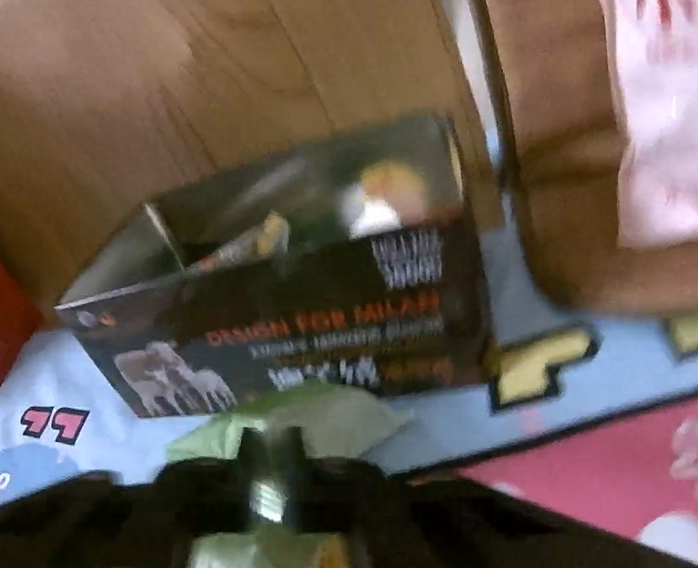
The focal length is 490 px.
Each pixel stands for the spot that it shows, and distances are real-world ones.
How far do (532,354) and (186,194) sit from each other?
22.1 cm

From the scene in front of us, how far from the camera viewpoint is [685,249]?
212 mm

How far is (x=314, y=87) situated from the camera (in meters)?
0.29

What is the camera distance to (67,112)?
11.71 inches

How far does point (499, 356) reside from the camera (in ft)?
0.68

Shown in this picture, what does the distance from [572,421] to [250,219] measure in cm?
21.7

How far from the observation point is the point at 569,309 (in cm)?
22.0

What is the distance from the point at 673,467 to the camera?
141mm

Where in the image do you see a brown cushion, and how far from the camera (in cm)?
(547,127), 28.4 cm

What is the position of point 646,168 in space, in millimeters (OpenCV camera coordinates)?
(160, -63, 225)

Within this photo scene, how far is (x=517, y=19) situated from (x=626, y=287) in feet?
0.52

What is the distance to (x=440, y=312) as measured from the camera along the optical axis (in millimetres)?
184

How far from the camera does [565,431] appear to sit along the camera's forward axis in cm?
17.1

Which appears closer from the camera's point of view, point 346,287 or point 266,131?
point 346,287

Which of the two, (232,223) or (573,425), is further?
(232,223)

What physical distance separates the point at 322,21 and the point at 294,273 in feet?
0.55

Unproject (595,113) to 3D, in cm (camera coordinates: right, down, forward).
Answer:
(15.6, -10.6, 26.8)
